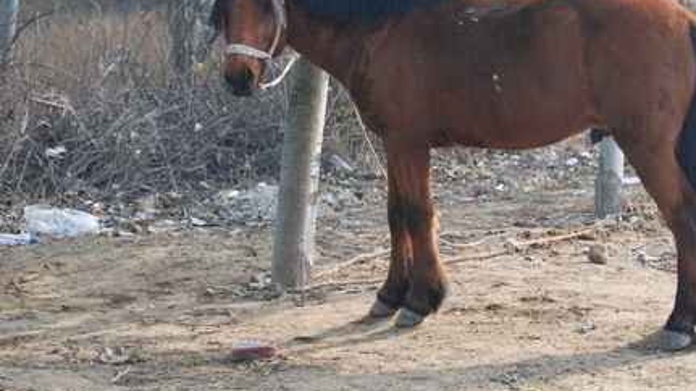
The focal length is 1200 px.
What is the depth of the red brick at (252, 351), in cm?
557.8
